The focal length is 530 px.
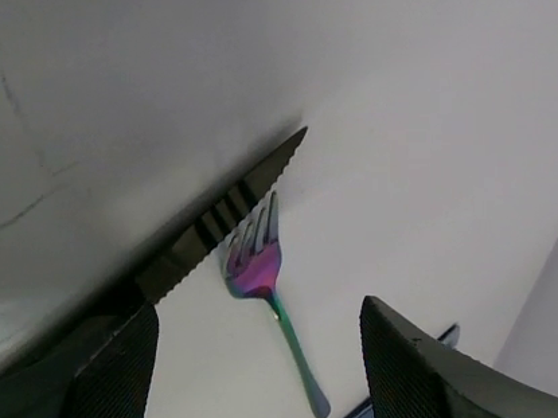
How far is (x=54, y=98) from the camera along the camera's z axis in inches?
4.15

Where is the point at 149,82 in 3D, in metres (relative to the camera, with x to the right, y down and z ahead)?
(-0.029, -0.028, 0.118)

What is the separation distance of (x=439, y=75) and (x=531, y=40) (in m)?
0.066

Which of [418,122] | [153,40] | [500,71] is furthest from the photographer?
[500,71]

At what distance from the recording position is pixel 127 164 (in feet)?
0.411

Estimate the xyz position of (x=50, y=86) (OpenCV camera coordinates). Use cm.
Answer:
(-4.5, -2.4, 10.4)

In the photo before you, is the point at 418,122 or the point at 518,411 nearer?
the point at 518,411

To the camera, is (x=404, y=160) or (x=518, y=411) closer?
(x=518, y=411)

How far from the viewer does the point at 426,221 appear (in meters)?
0.258

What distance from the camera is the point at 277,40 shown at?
0.137 metres

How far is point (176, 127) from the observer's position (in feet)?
0.425

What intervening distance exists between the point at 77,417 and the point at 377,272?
0.611 ft

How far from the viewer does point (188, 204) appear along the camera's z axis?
0.145 metres

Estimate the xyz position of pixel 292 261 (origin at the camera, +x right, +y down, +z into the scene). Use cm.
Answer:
(0.5, 2.0, 19.6)

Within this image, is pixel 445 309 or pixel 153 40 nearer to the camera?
pixel 153 40

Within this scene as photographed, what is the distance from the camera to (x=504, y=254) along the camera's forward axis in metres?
0.382

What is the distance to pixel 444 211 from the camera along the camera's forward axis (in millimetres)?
267

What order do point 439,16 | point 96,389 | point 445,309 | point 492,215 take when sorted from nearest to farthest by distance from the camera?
point 96,389 → point 439,16 → point 492,215 → point 445,309

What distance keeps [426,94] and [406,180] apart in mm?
39

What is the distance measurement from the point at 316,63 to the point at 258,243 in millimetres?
59

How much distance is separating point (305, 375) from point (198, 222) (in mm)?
140

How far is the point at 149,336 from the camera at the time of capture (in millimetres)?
135

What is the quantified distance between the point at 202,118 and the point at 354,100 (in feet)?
0.192
